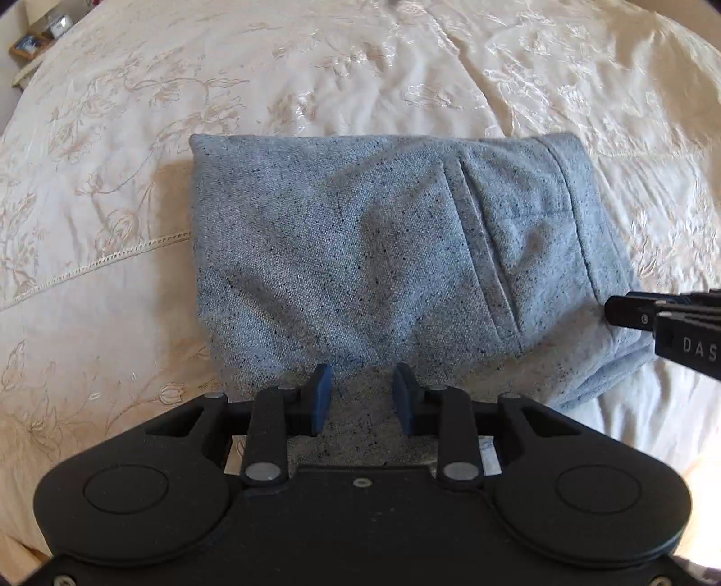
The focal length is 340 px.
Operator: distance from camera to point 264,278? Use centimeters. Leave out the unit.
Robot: 17.4
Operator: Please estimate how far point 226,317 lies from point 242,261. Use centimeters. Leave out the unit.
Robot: 3.2
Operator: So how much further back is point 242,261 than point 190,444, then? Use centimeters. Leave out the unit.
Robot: 11.0
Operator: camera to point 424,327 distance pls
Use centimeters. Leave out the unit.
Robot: 16.8
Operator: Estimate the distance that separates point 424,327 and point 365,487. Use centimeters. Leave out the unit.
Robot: 11.7
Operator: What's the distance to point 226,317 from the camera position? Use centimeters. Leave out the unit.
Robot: 16.9
